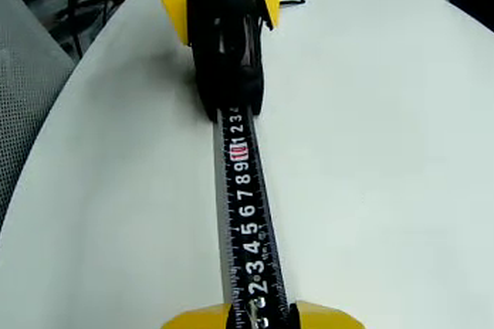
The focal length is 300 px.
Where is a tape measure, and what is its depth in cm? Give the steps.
Position in the image: (250, 247)
Endpoints: (224, 226), (270, 219)
Span in pixels = √((270 − 224)² + (226 − 219)²) = 47 px
Real span ≈ 2.2 cm
Depth = focal length × real span / span in pixels = 300 × 2.2 / 47 = 14.0 cm
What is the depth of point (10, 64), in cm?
20.7
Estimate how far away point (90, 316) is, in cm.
12.3
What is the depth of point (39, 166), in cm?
19.0
